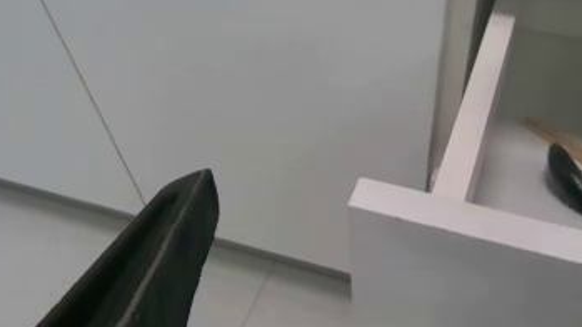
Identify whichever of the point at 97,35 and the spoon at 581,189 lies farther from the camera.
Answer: It would be the point at 97,35.
